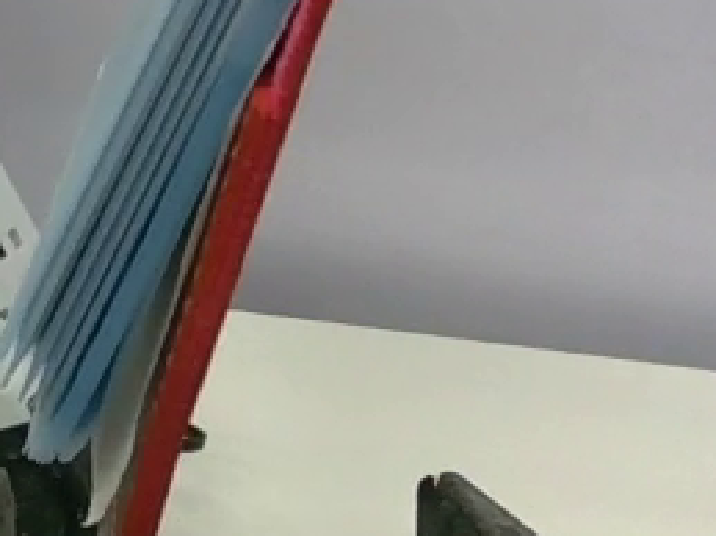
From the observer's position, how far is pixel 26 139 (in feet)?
2.600

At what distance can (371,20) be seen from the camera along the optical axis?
749 millimetres

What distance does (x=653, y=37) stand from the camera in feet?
2.484

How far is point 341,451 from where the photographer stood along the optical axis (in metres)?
0.712

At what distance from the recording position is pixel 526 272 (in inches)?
33.50

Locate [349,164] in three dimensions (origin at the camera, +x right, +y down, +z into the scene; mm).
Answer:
(-8, -67, 803)

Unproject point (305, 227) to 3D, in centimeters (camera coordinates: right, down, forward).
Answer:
(-3.8, -2.6, 83.0)

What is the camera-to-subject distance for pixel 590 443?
0.759 metres

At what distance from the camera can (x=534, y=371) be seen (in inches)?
31.91

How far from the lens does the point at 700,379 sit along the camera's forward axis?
2.738 ft

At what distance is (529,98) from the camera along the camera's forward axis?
778 mm

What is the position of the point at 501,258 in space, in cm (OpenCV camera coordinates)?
(9.6, -0.5, 84.3)
